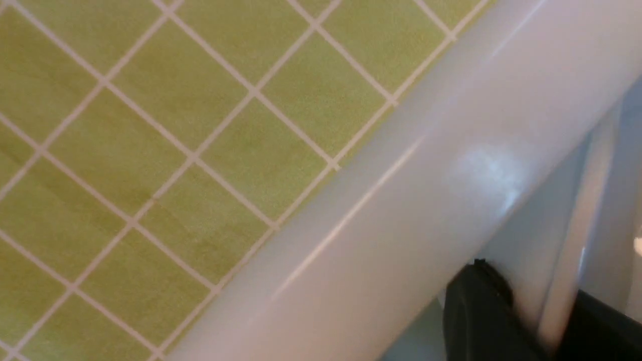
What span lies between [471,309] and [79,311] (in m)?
0.178

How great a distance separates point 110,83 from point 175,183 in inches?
1.99

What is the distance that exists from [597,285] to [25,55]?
9.92 inches

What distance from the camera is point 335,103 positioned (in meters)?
0.206

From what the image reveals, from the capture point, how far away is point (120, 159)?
19.9 cm

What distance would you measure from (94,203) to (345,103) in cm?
12.0

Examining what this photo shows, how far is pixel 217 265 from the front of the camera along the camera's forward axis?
0.679 ft

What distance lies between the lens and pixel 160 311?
0.675 ft

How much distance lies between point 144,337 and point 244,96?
0.386ft

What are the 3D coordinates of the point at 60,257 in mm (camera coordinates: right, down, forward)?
(-115, 31, 199)

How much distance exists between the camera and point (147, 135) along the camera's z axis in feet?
0.655

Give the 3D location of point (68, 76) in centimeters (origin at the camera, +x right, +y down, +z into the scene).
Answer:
(-10.8, -4.7, 19.4)

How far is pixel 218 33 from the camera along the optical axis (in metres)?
0.199

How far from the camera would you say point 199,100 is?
0.201 m

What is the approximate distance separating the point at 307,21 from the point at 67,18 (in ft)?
0.333

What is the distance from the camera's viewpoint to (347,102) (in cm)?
20.7

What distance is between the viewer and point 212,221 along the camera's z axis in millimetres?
206

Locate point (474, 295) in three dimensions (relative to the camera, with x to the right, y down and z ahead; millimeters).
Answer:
(33, 24, 99)
